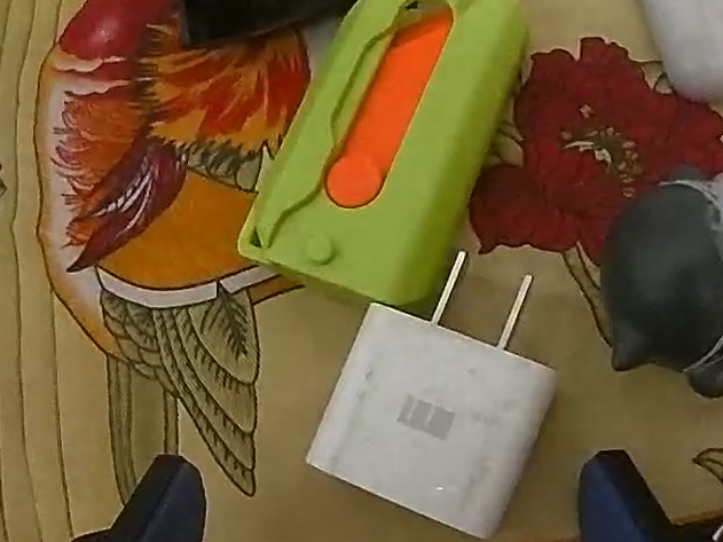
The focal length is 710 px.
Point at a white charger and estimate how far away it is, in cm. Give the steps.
Position in the image: (432, 425)
Edge pixels: (353, 344), (541, 423)
Span in the image = sqrt((541 - 353)^2 + (423 - 344)^2) = 204 px
Real span: about 3.5 cm
Depth = focal length * real span / span in the image = 710 * 3.5 / 204 = 12.2 cm
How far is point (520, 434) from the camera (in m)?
0.112
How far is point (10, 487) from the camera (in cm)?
14.7
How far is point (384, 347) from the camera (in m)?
0.120
